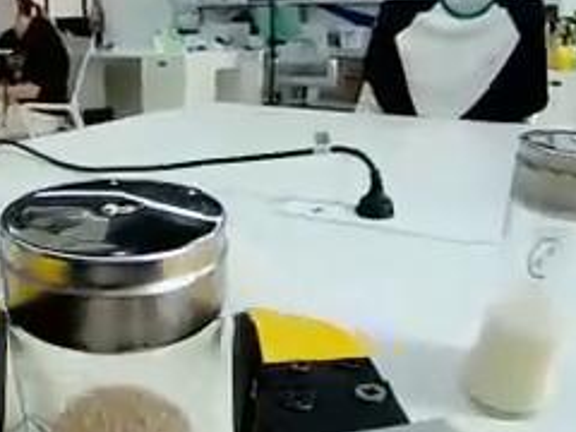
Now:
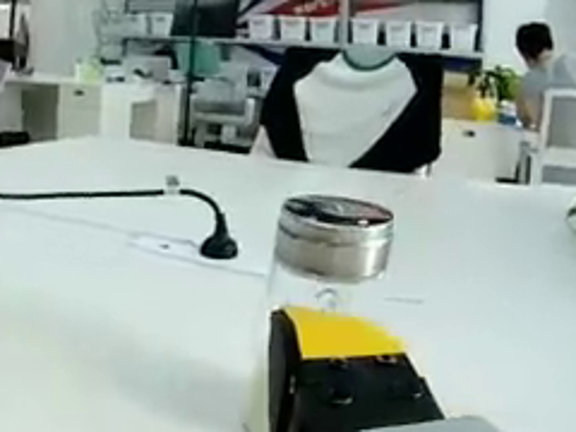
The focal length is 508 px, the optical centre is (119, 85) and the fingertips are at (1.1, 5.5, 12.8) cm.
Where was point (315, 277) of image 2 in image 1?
[557, 214]
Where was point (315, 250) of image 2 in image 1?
[560, 184]
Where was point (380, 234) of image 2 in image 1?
out of view
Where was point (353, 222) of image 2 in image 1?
out of view
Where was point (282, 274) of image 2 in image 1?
[520, 214]
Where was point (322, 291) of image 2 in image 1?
[547, 235]
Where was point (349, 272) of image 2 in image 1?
out of view
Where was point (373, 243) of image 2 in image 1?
out of view
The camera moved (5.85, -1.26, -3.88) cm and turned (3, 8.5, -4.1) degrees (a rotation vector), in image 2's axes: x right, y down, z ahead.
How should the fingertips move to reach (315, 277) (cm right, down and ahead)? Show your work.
Match in image 1: (557, 214)
Lens distortion: too large to triangulate
Depth: about 18.8 cm
Right of the camera: about 8.1 cm
Down from the camera: about 7.9 cm
From the fingertips = (right, down, depth) - fingertips = (8.1, 7.9, 18.8) - (1.1, 5.5, 12.8) = (7.0, 2.4, 6.0) cm
Between the fingers? no
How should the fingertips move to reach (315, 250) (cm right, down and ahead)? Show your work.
Match in image 1: (560, 184)
Lens distortion: too large to triangulate
Depth: about 18.9 cm
Right of the camera: about 8.0 cm
Down from the camera: about 6.8 cm
From the fingertips = (right, down, depth) - fingertips = (8.0, 6.8, 18.9) - (1.1, 5.5, 12.8) = (6.9, 1.3, 6.1) cm
Between the fingers? no
